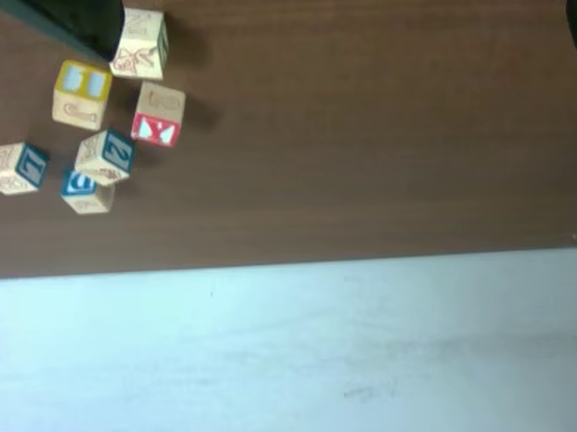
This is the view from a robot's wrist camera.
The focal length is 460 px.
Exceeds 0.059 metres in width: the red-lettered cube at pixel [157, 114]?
no

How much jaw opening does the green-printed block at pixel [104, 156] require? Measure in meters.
0.043 metres

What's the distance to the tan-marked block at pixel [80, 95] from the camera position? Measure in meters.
0.302 metres

